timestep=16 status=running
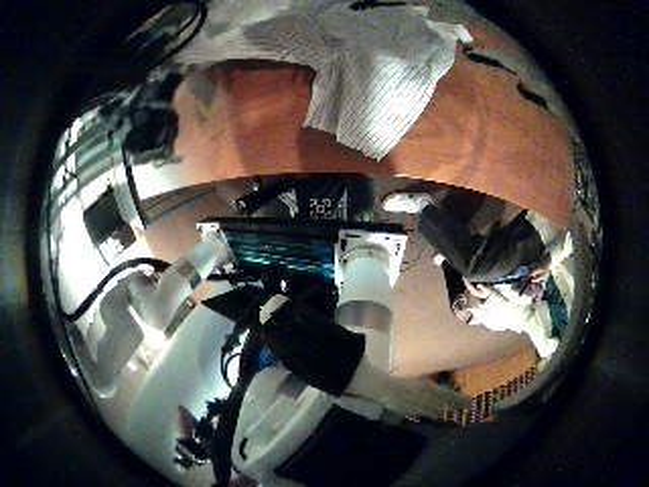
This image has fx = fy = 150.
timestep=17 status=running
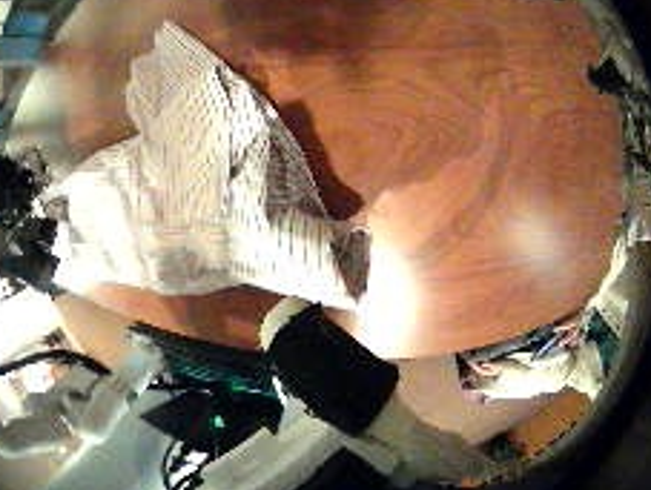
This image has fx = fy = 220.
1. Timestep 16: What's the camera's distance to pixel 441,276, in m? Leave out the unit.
1.057
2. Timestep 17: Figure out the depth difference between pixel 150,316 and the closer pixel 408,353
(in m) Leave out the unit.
0.044
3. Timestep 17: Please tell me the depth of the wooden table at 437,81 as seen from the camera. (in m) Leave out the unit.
0.134
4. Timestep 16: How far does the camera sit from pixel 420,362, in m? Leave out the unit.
2.015
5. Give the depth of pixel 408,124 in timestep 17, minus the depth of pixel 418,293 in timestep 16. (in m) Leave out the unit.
-1.061
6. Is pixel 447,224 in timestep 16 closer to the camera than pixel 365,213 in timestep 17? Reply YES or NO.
NO.
